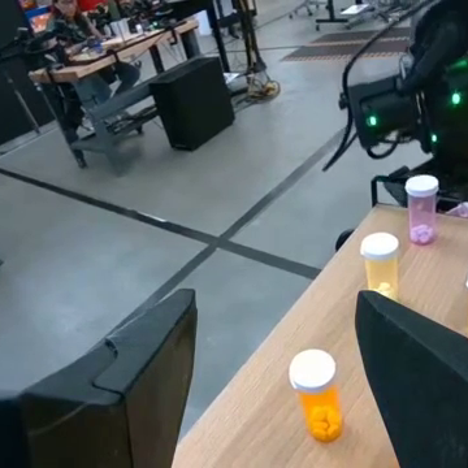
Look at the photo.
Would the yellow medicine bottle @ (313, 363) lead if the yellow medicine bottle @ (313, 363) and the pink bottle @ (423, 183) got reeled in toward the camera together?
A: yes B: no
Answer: A: yes
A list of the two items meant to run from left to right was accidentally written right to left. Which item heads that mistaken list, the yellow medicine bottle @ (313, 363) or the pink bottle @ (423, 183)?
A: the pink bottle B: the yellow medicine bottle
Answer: A: the pink bottle
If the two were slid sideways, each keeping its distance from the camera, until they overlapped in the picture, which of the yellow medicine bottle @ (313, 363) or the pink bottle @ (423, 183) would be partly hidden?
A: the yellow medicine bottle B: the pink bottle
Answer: B: the pink bottle
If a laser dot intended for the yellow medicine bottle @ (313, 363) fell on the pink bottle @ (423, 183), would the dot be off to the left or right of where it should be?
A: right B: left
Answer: A: right
